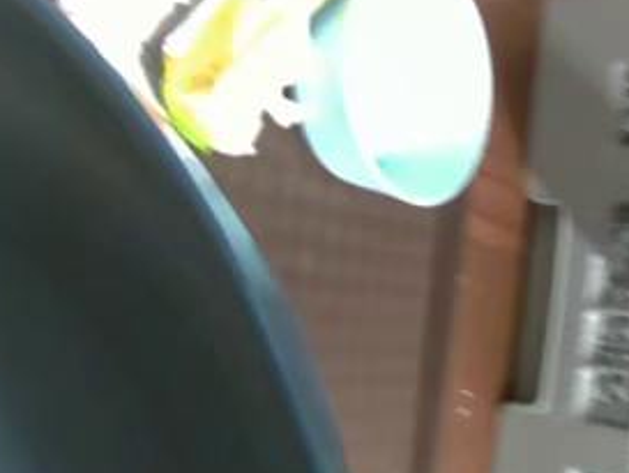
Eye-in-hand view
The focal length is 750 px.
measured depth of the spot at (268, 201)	36 cm
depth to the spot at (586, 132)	52 cm
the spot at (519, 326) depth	55 cm
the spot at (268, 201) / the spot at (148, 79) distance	9 cm
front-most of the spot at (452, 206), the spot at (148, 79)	the spot at (148, 79)
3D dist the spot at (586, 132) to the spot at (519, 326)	15 cm
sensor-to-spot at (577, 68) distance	54 cm
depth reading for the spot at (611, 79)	52 cm
